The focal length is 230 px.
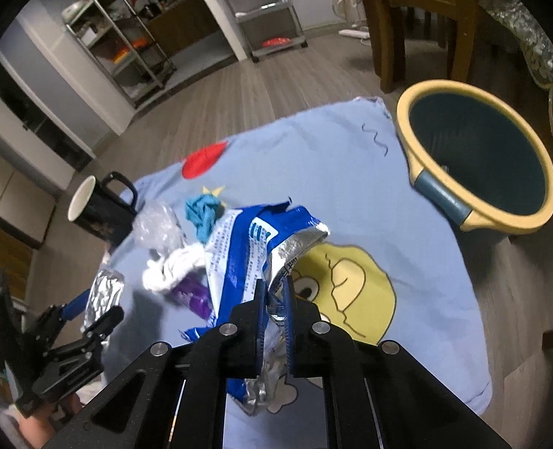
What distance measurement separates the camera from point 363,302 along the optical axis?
7.07 inches

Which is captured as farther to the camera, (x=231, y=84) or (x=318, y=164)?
(x=231, y=84)

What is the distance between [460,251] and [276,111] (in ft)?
2.455

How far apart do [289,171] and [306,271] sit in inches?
4.97

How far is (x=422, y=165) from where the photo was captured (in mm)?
186

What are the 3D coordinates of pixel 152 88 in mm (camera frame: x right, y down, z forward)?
(-1129, -1249, 1537)

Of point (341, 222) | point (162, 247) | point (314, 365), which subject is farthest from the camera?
point (162, 247)

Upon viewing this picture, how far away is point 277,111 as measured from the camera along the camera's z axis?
742 mm

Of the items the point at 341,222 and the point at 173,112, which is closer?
the point at 341,222

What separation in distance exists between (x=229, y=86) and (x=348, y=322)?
1197 millimetres

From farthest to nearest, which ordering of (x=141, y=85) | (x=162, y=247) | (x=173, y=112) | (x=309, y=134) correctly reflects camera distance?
1. (x=141, y=85)
2. (x=173, y=112)
3. (x=309, y=134)
4. (x=162, y=247)

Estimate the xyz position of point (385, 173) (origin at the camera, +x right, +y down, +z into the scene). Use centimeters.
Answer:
(11.9, -5.7, 22.1)

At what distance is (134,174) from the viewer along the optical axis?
0.933m

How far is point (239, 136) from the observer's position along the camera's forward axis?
0.329 meters

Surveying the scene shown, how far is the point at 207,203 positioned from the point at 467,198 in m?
0.272

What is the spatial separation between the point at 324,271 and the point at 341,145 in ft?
0.513

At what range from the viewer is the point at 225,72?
1153 millimetres

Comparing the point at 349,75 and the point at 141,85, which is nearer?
the point at 349,75

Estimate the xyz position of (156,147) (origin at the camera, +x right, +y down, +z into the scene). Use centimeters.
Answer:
(-59.9, -39.1, 96.5)

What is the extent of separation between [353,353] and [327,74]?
1.006m

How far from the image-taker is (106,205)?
0.273 meters

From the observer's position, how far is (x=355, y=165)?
240 mm

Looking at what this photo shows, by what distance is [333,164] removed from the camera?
9.94 inches
